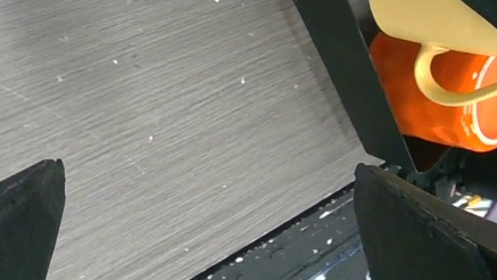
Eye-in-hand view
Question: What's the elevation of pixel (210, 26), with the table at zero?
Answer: Its height is 0 mm.

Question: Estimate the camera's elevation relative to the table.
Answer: The camera is at 286 mm.

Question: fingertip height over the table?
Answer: The drop is 164 mm.

